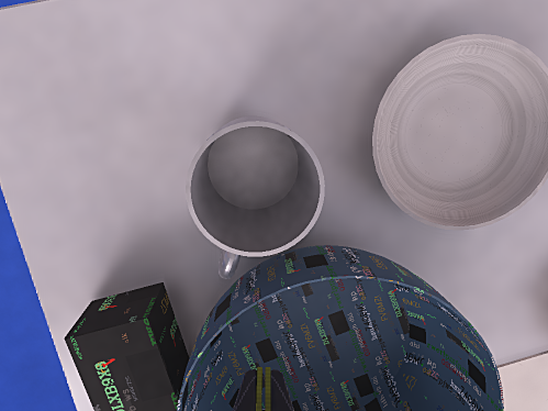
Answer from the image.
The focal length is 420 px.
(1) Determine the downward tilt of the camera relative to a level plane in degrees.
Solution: 74 degrees
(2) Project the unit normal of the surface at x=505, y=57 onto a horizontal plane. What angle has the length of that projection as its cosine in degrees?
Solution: 43 degrees
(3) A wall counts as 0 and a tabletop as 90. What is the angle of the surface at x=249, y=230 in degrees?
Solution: 1 degree
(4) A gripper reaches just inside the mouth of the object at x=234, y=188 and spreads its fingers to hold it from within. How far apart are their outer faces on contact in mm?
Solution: 72 millimeters
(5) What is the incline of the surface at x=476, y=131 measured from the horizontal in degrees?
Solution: 0 degrees
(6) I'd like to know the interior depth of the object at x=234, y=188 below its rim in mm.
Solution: 85 millimeters
